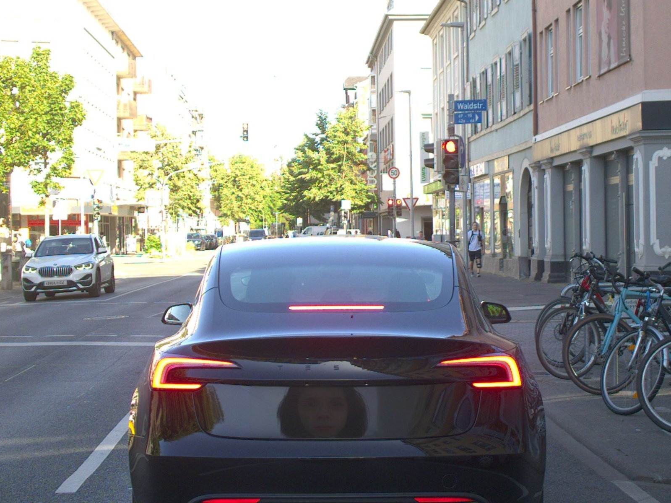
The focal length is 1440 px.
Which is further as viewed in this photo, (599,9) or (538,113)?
(538,113)

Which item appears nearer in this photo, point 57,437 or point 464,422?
point 464,422

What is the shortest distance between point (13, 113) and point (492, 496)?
3980 cm

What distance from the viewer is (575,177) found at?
37.2 m

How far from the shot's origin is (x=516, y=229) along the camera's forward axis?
1866 inches

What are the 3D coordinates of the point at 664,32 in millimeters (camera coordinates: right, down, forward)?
(6236, -4118, 27194)

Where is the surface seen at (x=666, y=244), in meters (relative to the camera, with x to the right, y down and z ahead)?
(6.26, -0.13, 27.20)

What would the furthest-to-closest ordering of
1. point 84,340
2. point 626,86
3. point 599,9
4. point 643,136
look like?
point 599,9
point 626,86
point 643,136
point 84,340

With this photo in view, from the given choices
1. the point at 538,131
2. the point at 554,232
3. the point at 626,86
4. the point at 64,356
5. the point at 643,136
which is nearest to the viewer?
the point at 64,356

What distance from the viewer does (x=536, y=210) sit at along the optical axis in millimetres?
43007

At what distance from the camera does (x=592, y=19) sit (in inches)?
1343

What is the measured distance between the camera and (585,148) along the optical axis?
3408 centimetres

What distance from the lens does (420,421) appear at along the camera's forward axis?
5.73 m

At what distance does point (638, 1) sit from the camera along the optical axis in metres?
28.7

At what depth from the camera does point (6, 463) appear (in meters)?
9.32

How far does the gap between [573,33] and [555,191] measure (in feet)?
16.2

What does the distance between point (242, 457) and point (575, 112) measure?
31.1m

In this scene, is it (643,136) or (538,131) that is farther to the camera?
(538,131)

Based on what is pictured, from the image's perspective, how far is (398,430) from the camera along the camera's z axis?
5764 mm

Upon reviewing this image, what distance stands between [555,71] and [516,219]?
1051cm

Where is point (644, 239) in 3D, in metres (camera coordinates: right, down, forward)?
(6.46, -0.24, 30.08)

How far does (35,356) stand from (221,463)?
11965 millimetres

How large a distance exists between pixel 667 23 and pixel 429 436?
22869 mm
